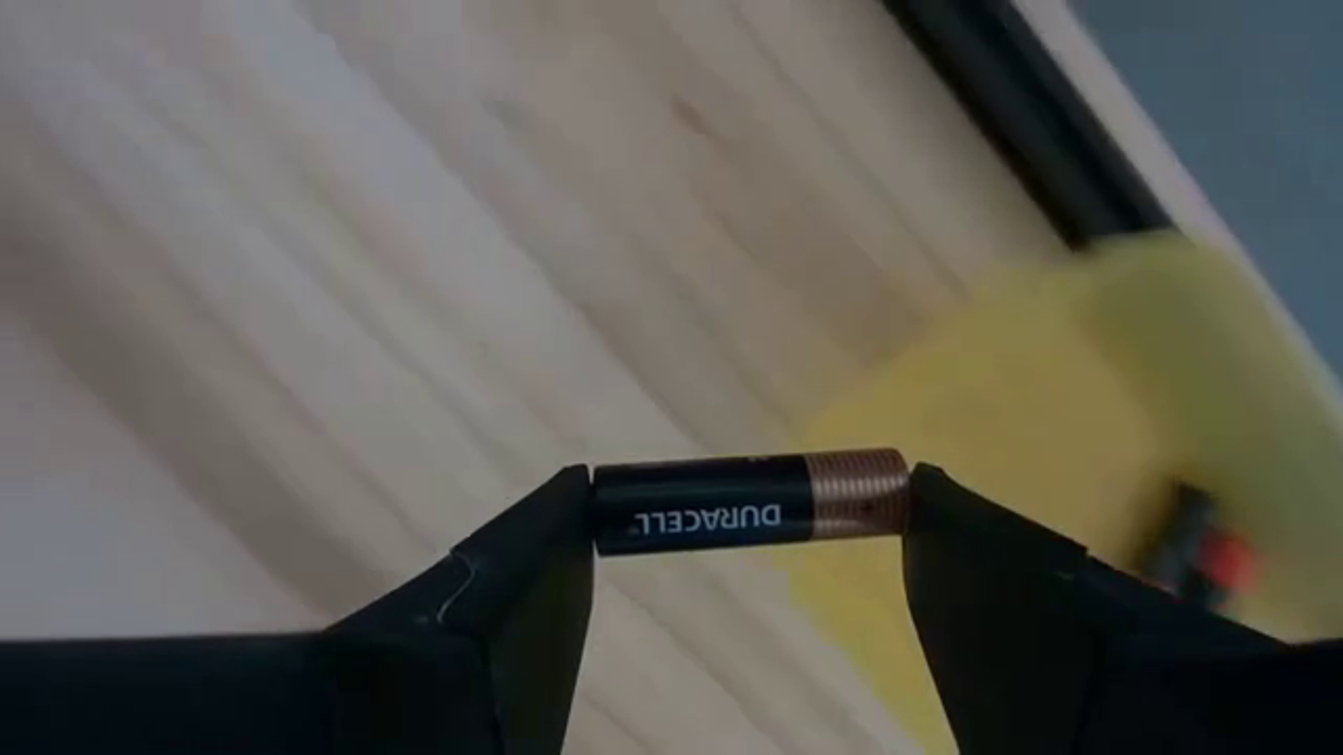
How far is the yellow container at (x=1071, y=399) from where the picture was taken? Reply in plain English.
It's about 22.6 centimetres away.
